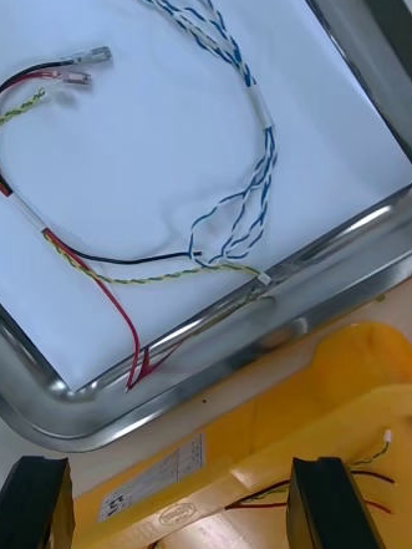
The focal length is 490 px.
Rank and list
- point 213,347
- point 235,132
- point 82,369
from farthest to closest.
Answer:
point 82,369 > point 213,347 > point 235,132

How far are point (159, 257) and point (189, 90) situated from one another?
81 millimetres

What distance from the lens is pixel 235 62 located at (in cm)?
20.9

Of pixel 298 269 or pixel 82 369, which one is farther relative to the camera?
pixel 82 369

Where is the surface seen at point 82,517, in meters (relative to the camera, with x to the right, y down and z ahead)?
(-0.067, 0.132, 0.275)

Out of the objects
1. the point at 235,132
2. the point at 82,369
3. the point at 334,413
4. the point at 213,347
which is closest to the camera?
the point at 334,413

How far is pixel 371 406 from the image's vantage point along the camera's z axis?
0.195 m

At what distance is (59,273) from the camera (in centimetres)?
25.4

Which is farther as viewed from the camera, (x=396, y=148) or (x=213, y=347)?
(x=213, y=347)

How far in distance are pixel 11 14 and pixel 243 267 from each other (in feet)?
0.521

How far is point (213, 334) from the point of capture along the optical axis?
0.250 meters

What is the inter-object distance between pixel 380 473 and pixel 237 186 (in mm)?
182

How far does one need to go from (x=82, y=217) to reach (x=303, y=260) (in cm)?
11.0

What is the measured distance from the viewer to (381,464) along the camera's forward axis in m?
0.285

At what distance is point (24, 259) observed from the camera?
253mm

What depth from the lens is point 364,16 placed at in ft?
0.582

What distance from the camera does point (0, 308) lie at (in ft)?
0.866

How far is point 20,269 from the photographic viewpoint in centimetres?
25.6

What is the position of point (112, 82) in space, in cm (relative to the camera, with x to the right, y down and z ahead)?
(-4.2, -8.7, 21.5)

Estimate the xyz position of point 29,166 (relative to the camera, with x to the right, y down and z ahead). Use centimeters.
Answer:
(-8.7, -5.3, 23.3)

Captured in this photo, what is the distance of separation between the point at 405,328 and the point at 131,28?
19.6cm

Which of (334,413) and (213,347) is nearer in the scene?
(334,413)

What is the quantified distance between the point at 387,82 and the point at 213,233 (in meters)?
0.100
